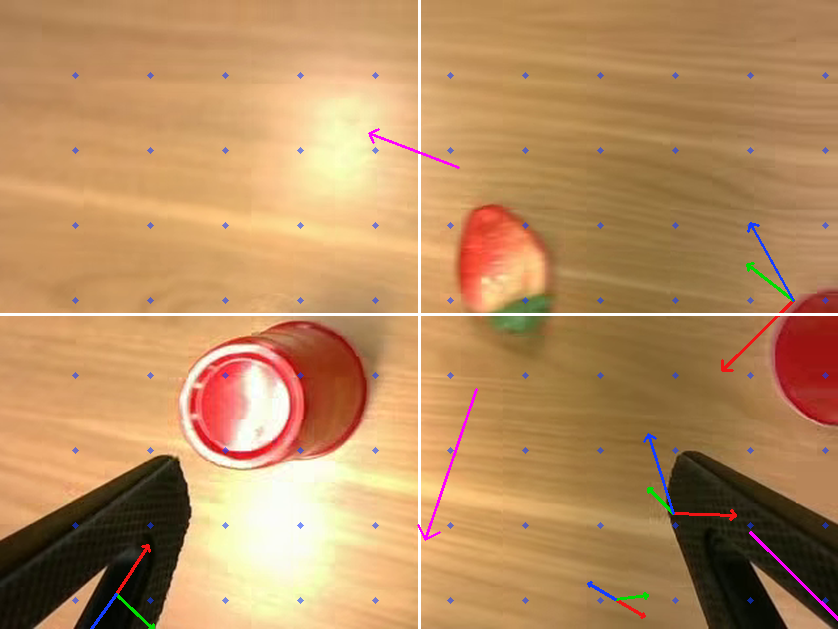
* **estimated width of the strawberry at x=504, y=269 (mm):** 59
